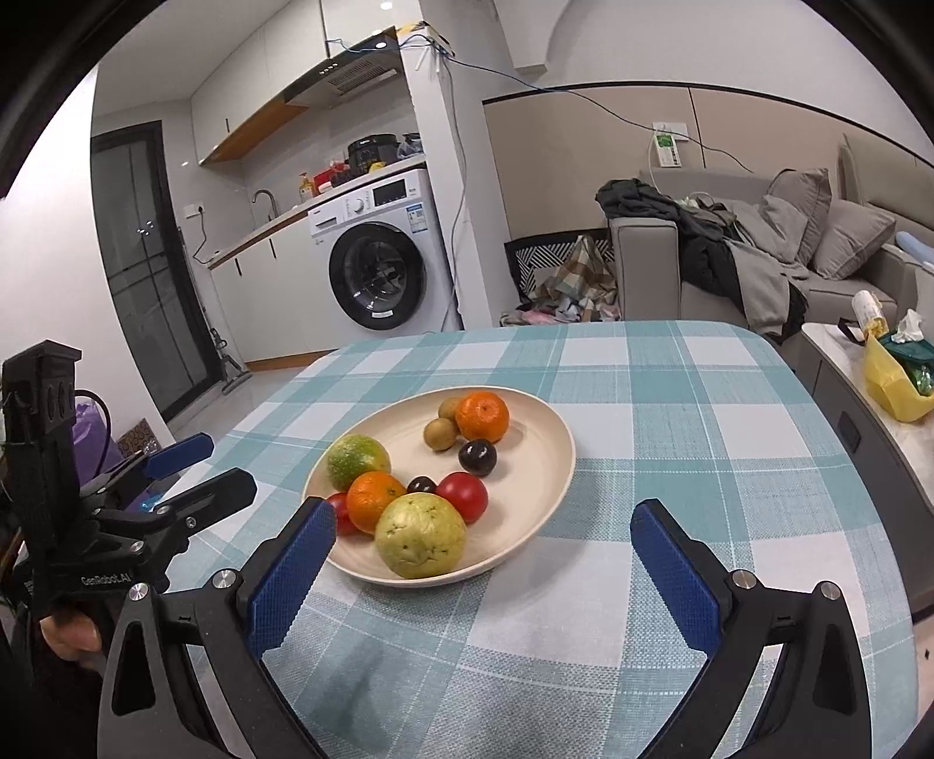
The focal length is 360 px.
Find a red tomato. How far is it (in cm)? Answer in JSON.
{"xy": [459, 488], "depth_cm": 20.8}
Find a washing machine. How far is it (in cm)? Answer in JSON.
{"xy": [384, 304], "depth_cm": 148.3}
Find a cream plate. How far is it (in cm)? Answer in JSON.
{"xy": [526, 486], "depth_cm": 23.6}
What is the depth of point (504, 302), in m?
1.59
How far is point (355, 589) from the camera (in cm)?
18.9
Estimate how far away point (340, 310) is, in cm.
164.3
